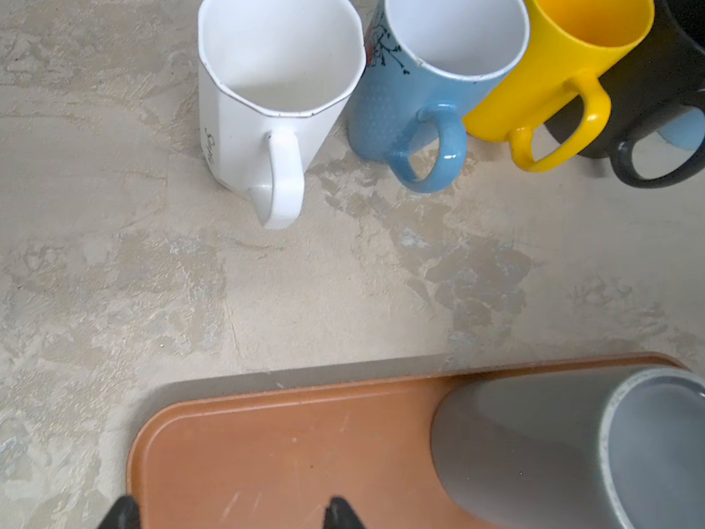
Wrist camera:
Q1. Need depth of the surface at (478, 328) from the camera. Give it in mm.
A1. About 328 mm.

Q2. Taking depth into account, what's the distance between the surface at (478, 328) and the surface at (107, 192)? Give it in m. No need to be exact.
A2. About 0.27 m.

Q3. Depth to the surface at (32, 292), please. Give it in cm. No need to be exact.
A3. About 23 cm.

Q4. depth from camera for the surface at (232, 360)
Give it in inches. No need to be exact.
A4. About 10 in.

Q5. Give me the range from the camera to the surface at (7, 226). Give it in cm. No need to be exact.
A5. About 23 cm.

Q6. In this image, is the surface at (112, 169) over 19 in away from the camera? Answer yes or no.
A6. No.

